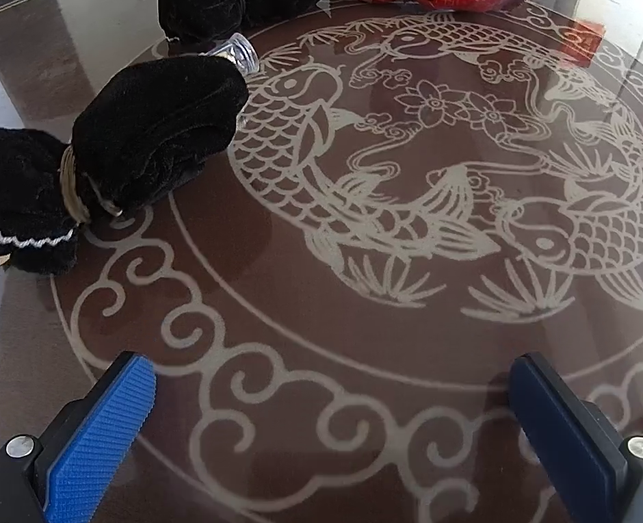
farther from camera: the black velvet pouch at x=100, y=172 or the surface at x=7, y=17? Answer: the surface at x=7, y=17
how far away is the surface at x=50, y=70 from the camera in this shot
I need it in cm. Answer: roughly 21.2 cm
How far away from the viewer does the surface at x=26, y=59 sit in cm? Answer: roughly 22.6 cm
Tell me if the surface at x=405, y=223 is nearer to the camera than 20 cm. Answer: yes
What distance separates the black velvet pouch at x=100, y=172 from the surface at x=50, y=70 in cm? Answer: roughly 18.3 cm
